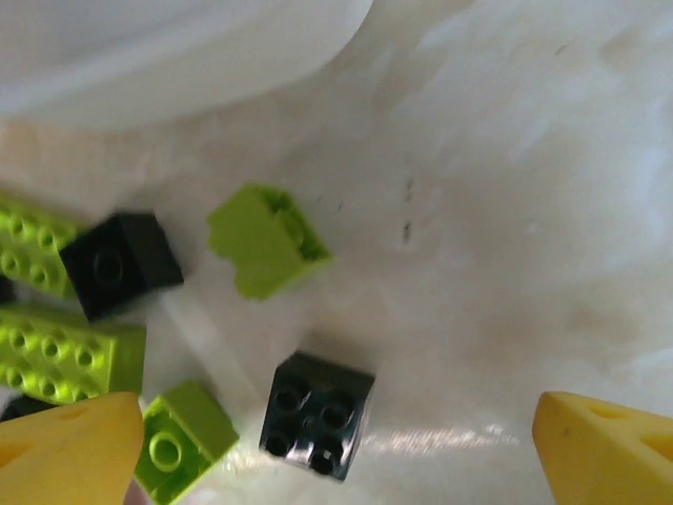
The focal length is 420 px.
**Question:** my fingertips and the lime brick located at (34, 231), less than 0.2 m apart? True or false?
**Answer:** true

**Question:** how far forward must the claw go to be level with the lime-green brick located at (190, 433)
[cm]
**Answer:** 3.4 cm

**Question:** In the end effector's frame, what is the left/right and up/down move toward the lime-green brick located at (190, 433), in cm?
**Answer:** left: 5.1 cm, then down: 4.5 cm

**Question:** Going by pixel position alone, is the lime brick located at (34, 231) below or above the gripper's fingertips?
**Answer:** above

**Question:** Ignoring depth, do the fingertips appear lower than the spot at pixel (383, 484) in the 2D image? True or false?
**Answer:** false

